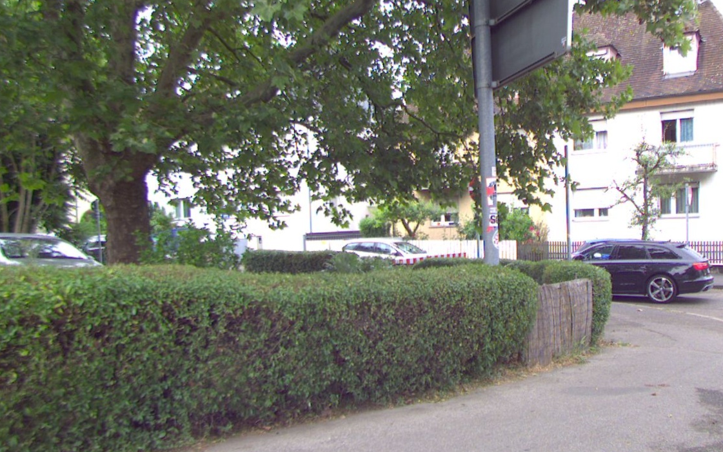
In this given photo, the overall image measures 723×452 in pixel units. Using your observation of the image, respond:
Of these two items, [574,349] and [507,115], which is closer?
[574,349]

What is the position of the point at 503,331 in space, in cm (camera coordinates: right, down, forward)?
(134, 96, 587)

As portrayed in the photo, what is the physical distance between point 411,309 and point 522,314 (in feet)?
4.96

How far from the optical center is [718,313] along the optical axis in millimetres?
12060

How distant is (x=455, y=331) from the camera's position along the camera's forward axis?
17.8 ft

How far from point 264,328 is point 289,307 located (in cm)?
21

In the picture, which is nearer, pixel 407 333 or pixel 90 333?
pixel 90 333

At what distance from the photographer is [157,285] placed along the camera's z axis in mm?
3873

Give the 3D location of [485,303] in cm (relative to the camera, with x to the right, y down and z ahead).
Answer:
(111, 66, 559)

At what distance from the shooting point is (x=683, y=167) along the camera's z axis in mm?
23783

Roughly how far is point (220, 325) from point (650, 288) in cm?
1314

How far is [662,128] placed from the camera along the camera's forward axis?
82.7 feet

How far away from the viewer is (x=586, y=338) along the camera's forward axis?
288 inches

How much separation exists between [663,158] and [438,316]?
66.1ft

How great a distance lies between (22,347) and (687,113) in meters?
26.5

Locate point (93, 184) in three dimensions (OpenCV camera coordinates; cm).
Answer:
(-380, -57, 974)

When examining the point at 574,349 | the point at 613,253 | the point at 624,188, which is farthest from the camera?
the point at 624,188

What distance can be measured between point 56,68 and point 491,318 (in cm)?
484

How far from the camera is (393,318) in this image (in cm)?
490

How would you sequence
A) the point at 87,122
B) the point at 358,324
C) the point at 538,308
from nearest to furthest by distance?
the point at 358,324 → the point at 538,308 → the point at 87,122

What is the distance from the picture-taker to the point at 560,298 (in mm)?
6987

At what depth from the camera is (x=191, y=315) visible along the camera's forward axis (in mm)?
3979

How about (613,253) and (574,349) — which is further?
(613,253)
